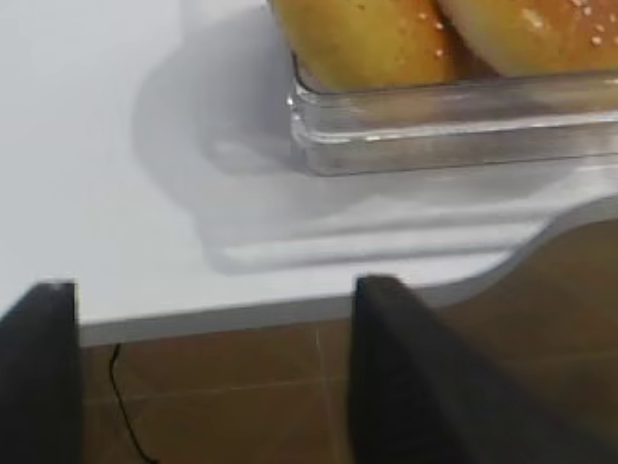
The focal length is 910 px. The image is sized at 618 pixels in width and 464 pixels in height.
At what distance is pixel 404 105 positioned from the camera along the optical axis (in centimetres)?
27.0

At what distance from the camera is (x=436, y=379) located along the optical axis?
0.092 m

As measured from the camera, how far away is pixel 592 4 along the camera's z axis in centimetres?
27.7

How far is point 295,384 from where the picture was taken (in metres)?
1.122

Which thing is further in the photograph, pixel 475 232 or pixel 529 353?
pixel 529 353

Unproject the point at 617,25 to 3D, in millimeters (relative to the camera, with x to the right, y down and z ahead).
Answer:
(91, -62, 281)

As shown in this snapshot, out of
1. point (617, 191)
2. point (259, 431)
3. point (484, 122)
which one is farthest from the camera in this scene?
point (259, 431)

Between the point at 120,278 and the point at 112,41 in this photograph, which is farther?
the point at 112,41

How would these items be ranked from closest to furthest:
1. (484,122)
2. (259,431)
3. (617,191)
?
1. (484,122)
2. (617,191)
3. (259,431)

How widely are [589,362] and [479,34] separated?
948mm

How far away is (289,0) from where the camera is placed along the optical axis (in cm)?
26.5

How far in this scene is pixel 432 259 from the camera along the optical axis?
30.2 centimetres

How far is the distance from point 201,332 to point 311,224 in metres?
0.051

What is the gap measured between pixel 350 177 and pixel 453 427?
23.3cm

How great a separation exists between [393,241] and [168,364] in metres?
0.867

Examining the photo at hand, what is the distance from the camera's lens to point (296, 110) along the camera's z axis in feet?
0.892

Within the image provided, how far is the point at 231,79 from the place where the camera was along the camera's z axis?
0.338 m

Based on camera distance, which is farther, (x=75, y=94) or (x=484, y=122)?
(x=75, y=94)

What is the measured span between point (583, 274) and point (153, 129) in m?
0.987

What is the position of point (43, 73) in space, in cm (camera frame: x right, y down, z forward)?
(-10.0, -6.0, 33.5)

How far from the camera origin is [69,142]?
1.046ft

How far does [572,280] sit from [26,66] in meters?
0.989

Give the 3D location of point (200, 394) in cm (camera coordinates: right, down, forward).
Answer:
(-13.2, 19.6, 111.2)
